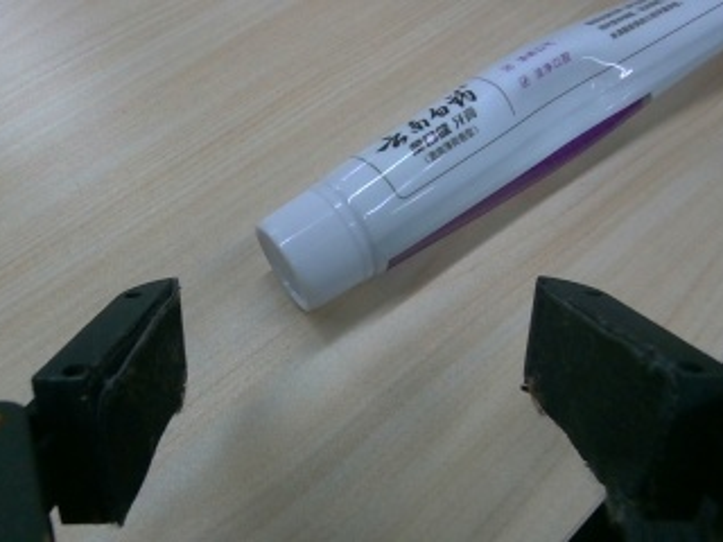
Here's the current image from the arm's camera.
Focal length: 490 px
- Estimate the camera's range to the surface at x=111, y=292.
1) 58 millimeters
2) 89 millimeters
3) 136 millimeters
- 3
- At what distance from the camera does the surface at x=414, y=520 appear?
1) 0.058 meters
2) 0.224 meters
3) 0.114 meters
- 3
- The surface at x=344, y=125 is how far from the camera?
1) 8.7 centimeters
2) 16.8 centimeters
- 2
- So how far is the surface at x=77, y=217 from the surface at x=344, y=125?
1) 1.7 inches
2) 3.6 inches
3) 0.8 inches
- 2
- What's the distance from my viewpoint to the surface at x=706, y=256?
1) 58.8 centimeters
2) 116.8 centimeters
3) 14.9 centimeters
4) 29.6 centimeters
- 3
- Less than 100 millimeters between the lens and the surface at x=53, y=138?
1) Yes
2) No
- 2
